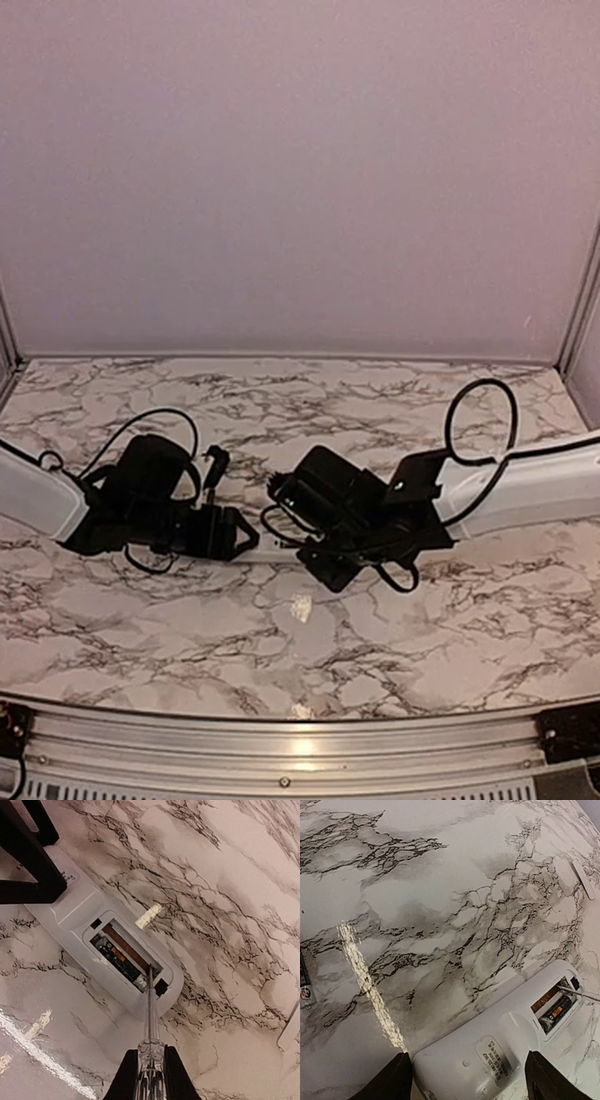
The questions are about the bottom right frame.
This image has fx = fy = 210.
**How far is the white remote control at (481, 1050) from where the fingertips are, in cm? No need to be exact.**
1

